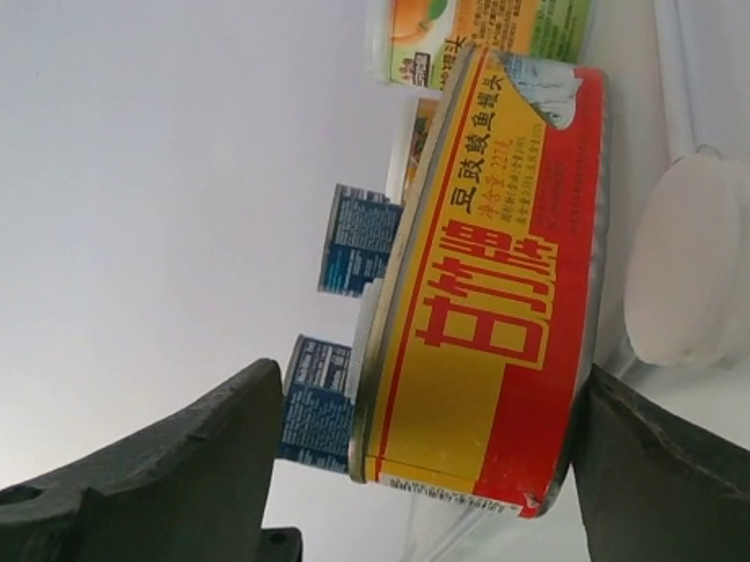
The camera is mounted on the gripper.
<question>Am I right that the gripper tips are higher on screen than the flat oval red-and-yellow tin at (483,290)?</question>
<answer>No.</answer>
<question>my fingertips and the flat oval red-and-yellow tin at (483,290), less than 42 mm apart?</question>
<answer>Yes</answer>
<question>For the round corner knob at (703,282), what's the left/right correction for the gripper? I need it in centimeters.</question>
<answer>Should be 4.3 cm right.</answer>
